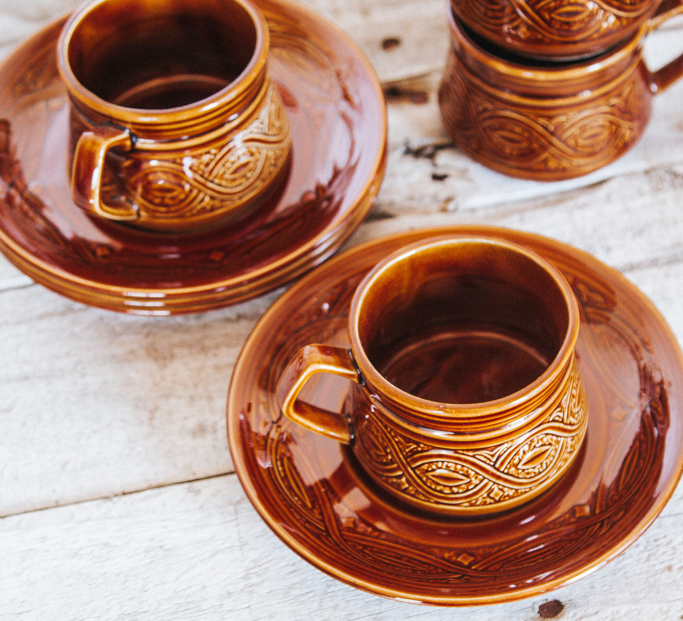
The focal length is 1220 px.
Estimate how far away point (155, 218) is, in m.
0.525
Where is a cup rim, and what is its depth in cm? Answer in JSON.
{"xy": [479, 406], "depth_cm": 40.2}
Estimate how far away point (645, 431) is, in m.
0.452
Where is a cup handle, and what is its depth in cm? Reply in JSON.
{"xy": [300, 378], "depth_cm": 42.4}
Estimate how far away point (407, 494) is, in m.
0.440
